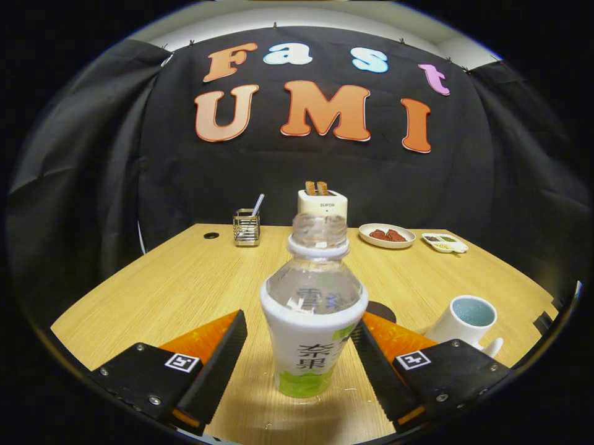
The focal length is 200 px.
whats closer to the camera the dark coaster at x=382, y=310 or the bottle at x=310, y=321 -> the bottle
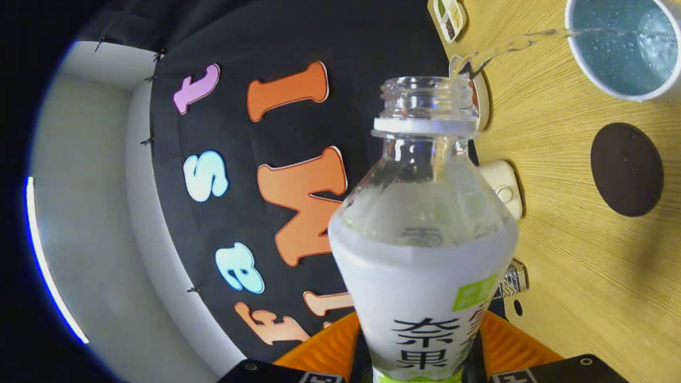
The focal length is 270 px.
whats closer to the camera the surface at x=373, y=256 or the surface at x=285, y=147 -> the surface at x=373, y=256
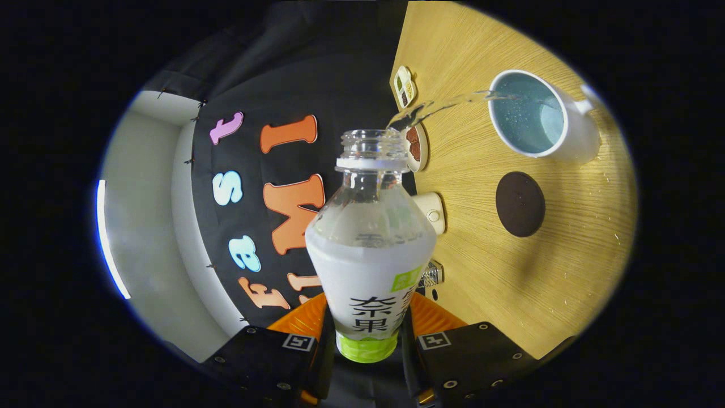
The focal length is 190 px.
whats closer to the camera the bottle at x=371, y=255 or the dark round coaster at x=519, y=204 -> the bottle
